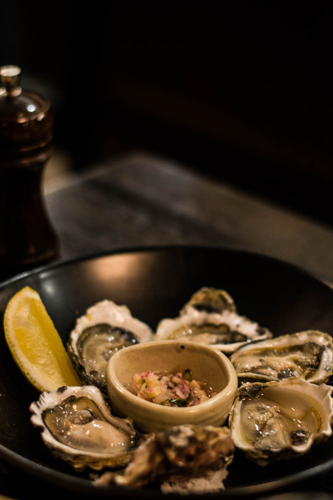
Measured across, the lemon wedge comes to 31 mm.
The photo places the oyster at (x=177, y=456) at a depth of 400 mm.
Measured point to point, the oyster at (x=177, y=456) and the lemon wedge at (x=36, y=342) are 137 mm apart.
